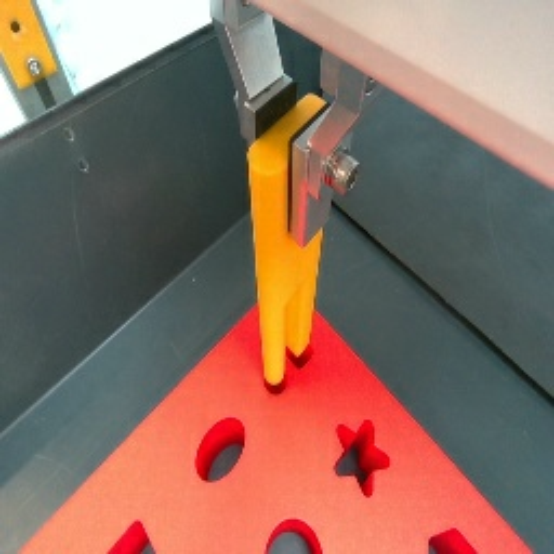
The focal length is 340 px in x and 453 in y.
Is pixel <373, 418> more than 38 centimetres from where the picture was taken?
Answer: Nope
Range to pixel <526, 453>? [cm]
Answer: Its depth is about 27.2 centimetres.
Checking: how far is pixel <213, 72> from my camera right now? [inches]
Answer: 12.0 inches or so.
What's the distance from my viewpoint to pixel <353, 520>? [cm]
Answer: Somewhere near 20.6 centimetres.
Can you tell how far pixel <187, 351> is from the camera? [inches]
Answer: Looks like 12.2 inches.
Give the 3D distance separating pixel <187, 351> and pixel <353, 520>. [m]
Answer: Just about 0.176 metres.
